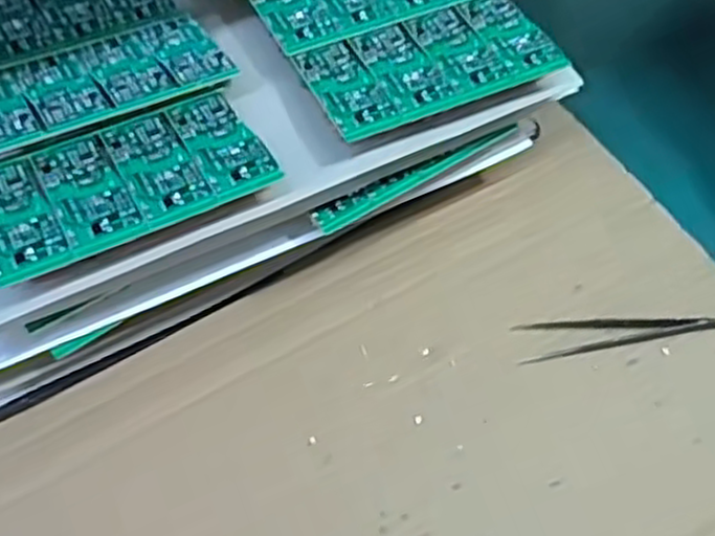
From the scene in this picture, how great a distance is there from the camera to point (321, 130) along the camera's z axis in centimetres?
41.6

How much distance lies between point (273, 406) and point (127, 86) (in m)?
0.18

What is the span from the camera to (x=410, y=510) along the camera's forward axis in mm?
394

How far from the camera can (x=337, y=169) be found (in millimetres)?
402

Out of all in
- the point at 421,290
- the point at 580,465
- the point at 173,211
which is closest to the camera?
the point at 173,211

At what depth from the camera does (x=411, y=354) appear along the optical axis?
437 millimetres

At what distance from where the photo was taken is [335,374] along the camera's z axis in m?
0.43

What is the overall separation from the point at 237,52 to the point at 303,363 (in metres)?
0.18

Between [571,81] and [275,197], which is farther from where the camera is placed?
[571,81]

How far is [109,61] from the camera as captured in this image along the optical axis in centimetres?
41.2

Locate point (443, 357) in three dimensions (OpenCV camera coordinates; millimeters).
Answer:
(48, 50, 437)

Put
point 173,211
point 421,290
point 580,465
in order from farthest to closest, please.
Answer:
point 421,290 > point 580,465 > point 173,211

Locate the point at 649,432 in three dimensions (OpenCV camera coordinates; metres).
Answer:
(0.156, 0.088, 0.420)

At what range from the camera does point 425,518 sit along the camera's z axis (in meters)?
0.39

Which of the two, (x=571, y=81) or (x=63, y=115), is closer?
(x=63, y=115)

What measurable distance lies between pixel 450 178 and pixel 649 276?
131 millimetres

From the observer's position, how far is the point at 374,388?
424 millimetres

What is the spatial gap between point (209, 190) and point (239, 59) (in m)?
0.11

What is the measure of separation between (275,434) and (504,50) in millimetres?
243

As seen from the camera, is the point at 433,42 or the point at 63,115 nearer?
the point at 63,115

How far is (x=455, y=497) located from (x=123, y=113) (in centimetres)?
25.7

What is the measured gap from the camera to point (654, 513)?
396mm

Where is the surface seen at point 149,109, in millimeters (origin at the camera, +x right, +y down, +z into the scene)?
(-106, -81, 397)
